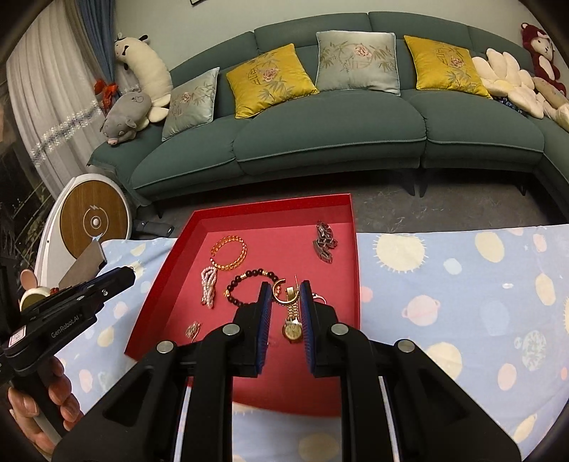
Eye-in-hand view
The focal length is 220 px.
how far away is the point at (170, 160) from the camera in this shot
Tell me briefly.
About 87.6 cm from the camera.
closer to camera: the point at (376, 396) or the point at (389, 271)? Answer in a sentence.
It's the point at (376, 396).
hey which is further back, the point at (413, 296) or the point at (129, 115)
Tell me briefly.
Probably the point at (129, 115).
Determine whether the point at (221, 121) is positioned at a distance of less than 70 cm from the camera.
No
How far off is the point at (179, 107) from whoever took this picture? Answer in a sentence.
I'd estimate 103.3 cm.
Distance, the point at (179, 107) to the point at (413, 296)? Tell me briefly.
Approximately 138.1 cm.
